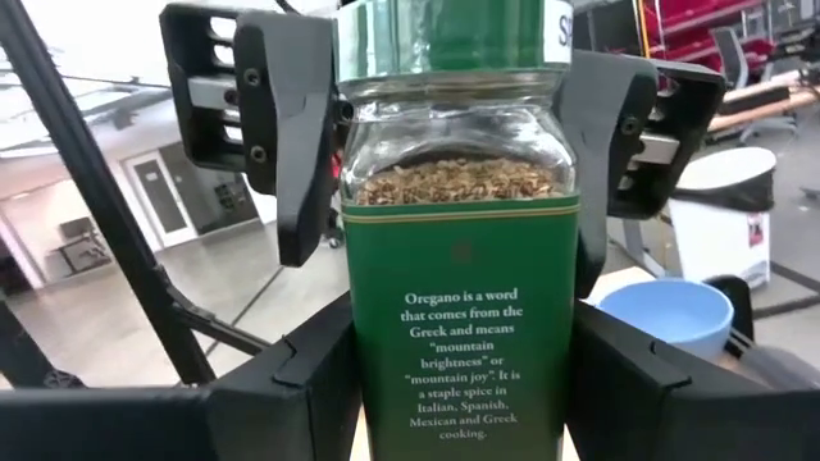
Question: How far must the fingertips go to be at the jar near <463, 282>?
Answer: 3.6 cm

